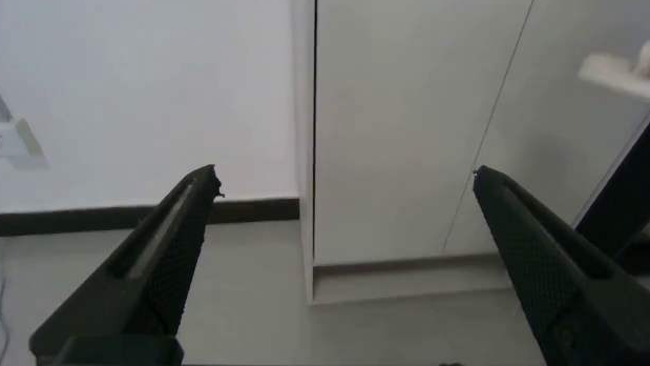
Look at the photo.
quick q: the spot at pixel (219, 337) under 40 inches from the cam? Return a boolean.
true

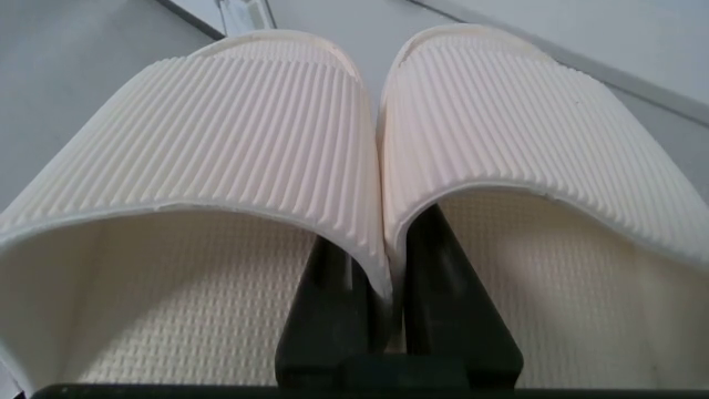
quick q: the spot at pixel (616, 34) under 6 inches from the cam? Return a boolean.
false

